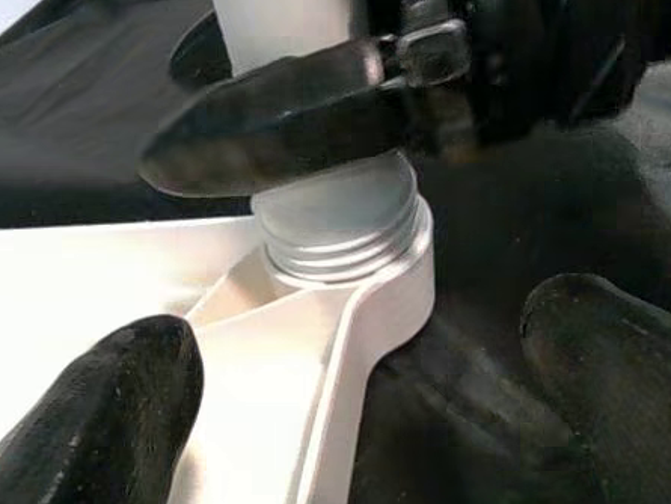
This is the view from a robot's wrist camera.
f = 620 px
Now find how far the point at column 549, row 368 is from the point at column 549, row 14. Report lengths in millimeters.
roughly 73 millimeters
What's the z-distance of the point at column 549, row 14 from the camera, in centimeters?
roughly 12.6 centimeters
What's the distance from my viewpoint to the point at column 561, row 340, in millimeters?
roughly 94 millimeters
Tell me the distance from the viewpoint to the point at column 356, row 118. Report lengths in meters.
roughly 0.127 meters
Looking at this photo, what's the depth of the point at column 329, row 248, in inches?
roughly 6.9 inches
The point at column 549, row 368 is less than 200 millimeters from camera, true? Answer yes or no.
yes
